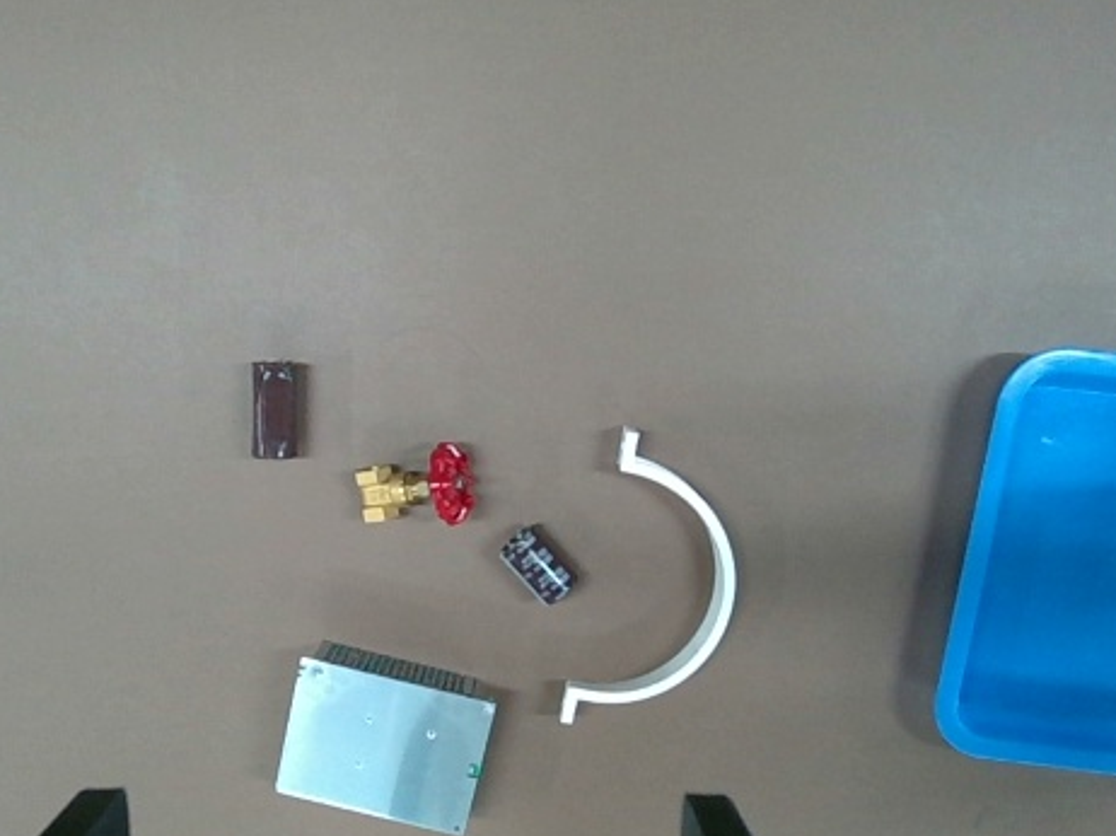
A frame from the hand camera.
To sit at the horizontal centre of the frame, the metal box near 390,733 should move right.
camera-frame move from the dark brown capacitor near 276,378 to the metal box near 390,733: 2.8 in to the right, 9.1 in down and 0.8 in forward
